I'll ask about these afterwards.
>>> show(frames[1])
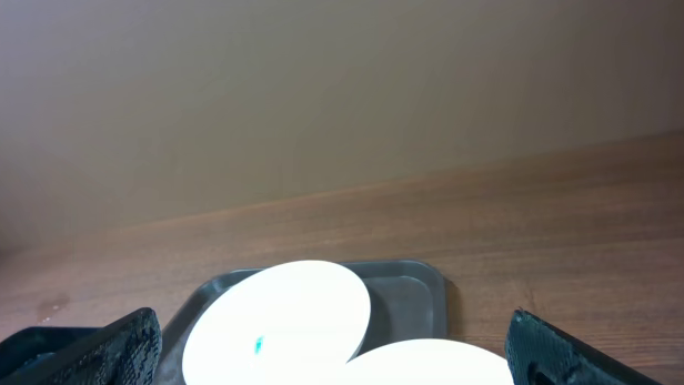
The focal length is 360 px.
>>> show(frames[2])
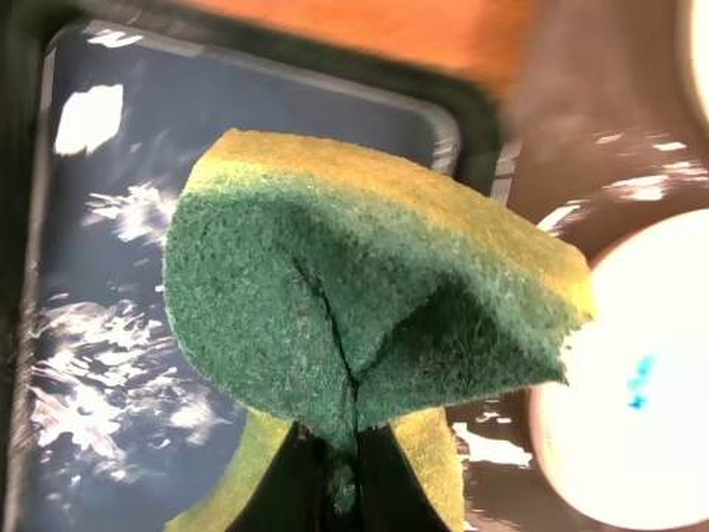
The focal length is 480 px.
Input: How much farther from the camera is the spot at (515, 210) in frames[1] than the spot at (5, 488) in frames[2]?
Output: 23.3 cm
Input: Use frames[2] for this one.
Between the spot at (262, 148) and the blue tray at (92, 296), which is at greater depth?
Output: The blue tray at (92, 296)
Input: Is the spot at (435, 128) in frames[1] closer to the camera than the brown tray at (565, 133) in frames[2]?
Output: No
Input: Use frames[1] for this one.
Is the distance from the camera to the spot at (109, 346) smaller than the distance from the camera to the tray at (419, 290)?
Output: Yes
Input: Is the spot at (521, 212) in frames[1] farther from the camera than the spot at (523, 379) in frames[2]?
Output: Yes
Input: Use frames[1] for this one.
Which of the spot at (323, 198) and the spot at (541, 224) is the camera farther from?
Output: The spot at (323, 198)
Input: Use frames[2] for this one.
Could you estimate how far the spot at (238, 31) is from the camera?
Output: 19.0 cm
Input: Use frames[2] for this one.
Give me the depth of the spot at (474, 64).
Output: 21.1 cm
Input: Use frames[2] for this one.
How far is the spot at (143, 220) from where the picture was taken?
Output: 20.0 cm
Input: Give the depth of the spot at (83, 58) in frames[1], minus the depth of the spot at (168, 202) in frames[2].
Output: 38.8 cm
